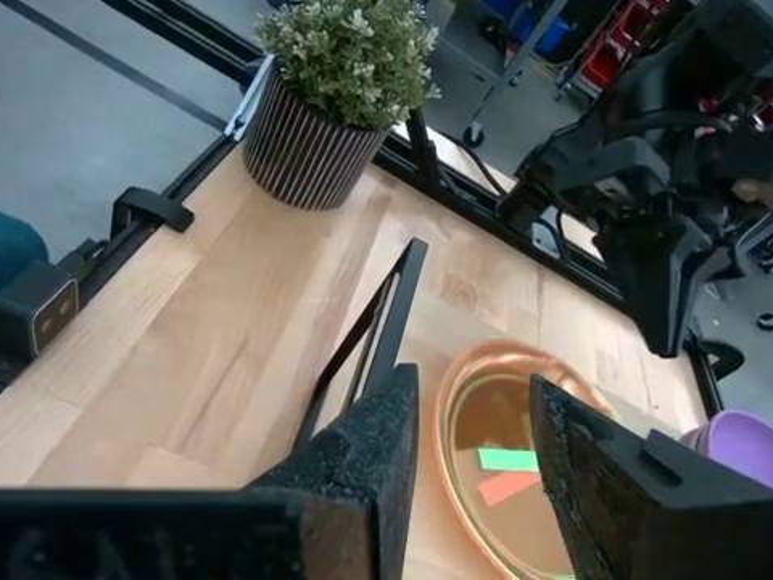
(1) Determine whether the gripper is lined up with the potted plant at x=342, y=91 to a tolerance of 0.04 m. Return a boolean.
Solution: False
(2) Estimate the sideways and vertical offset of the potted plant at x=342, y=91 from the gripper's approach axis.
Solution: 7 cm to the left, 6 cm up.
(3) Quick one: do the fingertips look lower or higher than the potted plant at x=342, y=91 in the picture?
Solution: Lower.
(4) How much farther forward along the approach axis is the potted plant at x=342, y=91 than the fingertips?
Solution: 38 cm.
